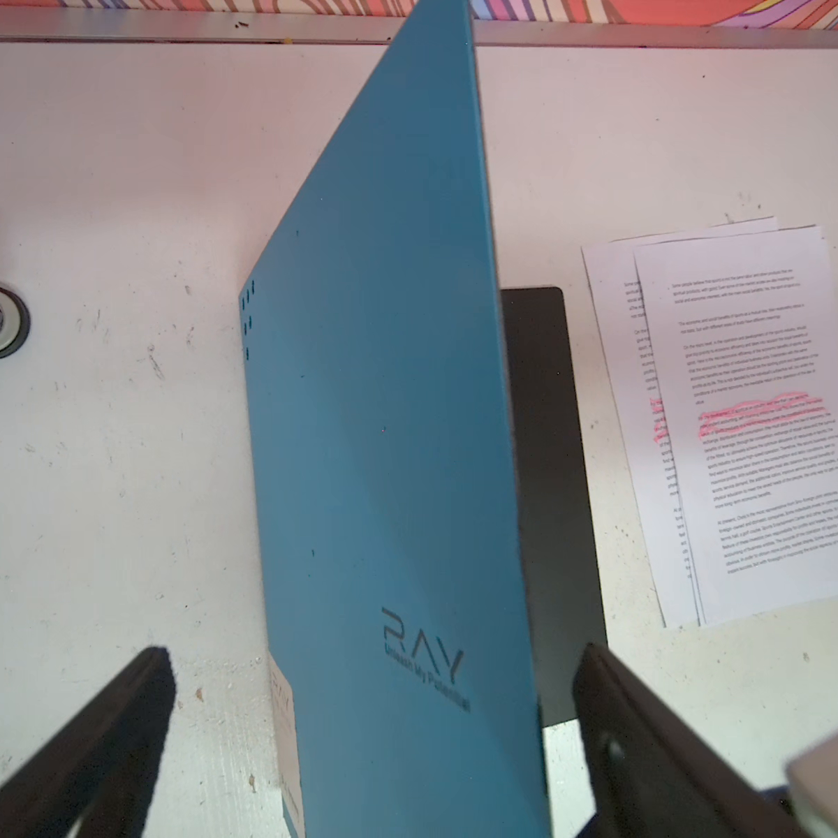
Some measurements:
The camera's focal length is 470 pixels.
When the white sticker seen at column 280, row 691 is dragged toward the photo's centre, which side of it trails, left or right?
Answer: left
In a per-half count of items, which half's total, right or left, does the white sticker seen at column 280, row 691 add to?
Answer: left
